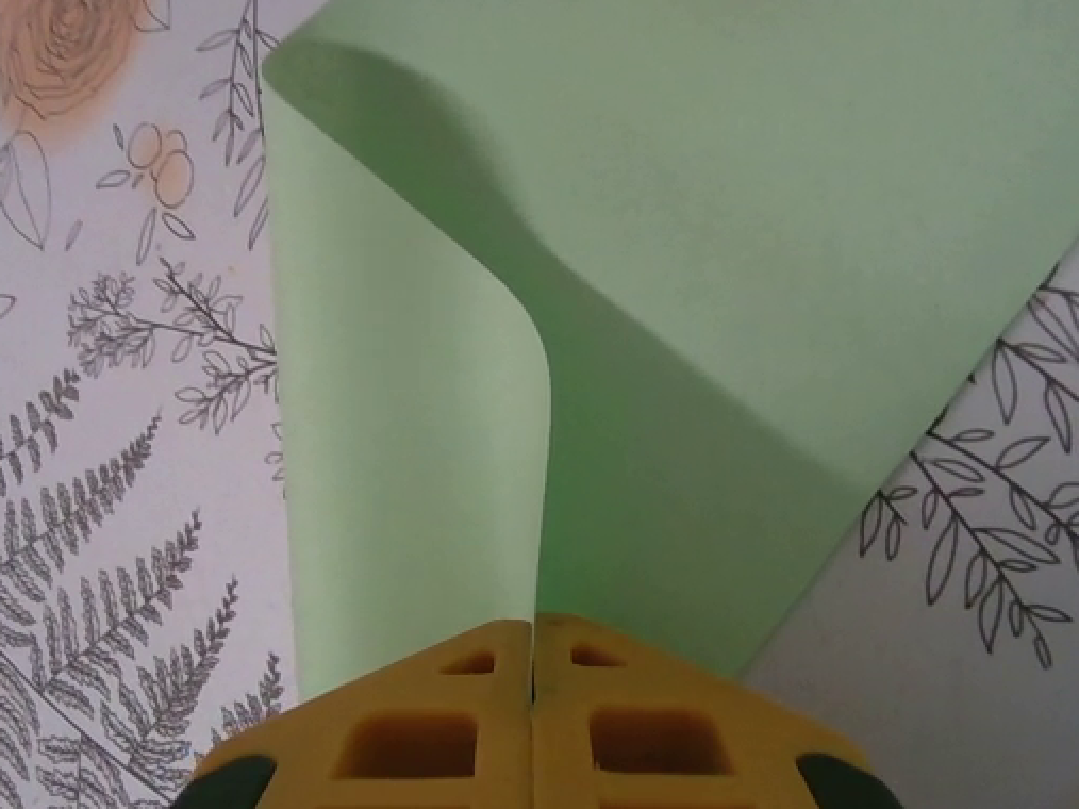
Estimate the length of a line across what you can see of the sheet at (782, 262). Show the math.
Real size ≈ 9.8 cm
Edge pixels: (276, 291), (1069, 247)
Apparent size = √((1069 − 276)² + (291 − 247)²) = 794 px
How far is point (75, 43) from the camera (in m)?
0.156
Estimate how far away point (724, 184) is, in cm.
9.4
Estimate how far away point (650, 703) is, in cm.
7.2
